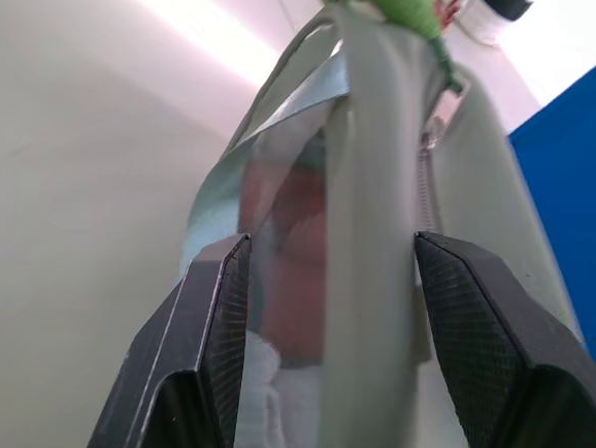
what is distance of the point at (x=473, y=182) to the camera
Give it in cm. 13.5 cm
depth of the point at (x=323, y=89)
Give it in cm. 12.3 cm
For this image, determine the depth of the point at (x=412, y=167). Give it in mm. 117 mm
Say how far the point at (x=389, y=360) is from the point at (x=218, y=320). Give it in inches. 1.6 in
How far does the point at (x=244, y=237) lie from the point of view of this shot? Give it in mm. 97 mm
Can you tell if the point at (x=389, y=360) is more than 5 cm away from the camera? yes
